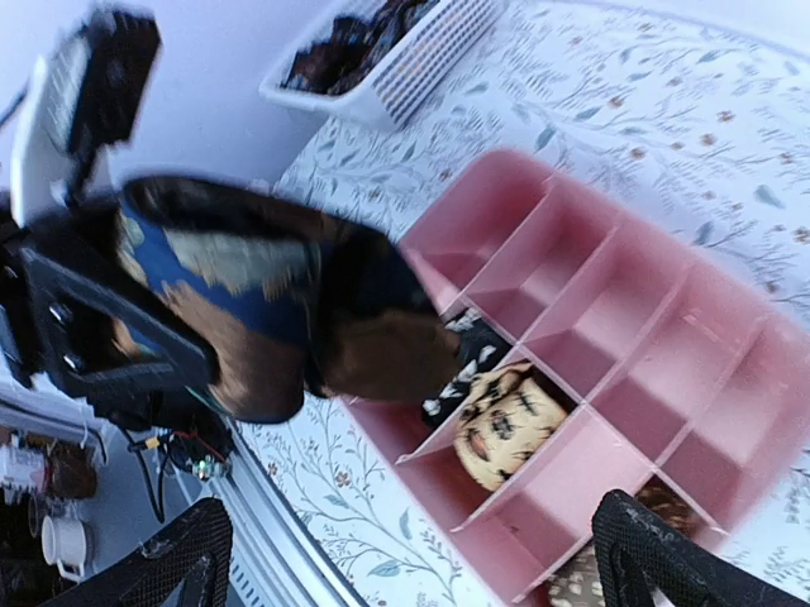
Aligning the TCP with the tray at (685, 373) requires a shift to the right.
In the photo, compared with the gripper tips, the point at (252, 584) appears lower.
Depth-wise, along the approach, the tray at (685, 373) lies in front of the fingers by 0.158 meters.
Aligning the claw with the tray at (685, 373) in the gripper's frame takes 0.204 meters right and 0.076 meters down.
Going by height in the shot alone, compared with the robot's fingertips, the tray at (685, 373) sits higher.
